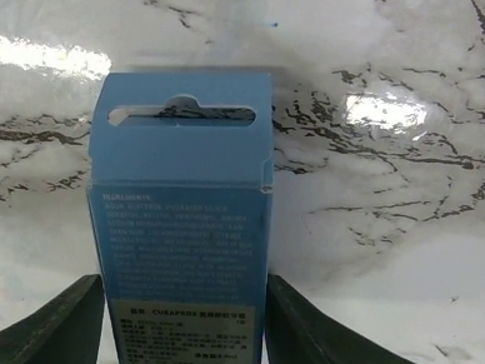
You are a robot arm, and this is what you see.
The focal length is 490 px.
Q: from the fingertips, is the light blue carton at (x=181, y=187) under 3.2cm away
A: Nope.
